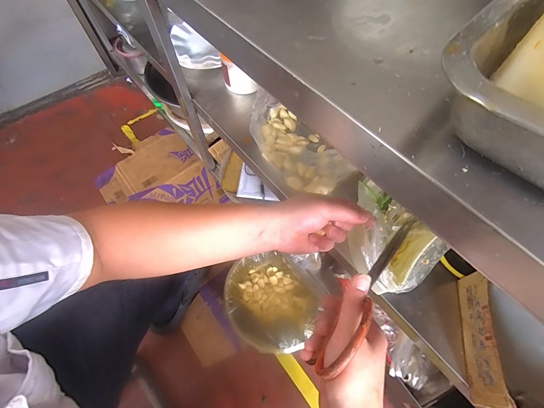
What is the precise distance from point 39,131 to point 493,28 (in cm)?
152.5

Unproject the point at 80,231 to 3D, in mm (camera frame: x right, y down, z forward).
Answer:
(-221, 32, 311)

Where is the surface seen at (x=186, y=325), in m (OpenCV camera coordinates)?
(-0.264, 0.375, 0.833)

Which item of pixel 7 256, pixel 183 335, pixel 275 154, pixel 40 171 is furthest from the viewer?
pixel 40 171

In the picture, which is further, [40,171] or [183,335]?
[40,171]

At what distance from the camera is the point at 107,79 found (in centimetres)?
138.0

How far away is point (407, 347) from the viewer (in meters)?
0.51

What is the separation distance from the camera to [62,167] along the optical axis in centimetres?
113.5

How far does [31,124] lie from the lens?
46.40 inches

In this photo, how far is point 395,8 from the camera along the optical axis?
0.813 feet

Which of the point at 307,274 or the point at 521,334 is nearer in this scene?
the point at 521,334

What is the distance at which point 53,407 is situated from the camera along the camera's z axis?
29.2cm

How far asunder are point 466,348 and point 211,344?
0.67 metres

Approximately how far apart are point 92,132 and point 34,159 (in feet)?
0.81

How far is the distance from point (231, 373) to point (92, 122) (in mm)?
1164

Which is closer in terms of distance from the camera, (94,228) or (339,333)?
(339,333)

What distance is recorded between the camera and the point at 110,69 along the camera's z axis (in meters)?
1.41

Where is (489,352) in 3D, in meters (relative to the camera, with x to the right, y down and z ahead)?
(0.271, 0.186, 0.338)

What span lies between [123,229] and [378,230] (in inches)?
13.25

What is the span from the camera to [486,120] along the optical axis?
0.448ft

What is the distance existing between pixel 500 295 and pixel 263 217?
362mm

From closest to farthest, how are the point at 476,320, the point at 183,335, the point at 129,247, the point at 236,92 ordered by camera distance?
the point at 129,247, the point at 476,320, the point at 236,92, the point at 183,335

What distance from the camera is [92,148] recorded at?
3.786ft
